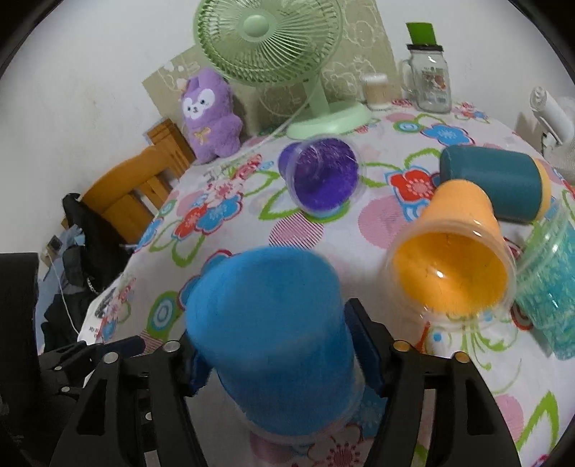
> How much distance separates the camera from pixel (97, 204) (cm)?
64.1 centimeters
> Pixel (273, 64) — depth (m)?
0.228 meters
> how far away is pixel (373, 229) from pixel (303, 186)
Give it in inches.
2.8 inches
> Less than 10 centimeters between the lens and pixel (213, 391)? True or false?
false
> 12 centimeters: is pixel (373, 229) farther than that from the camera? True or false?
true
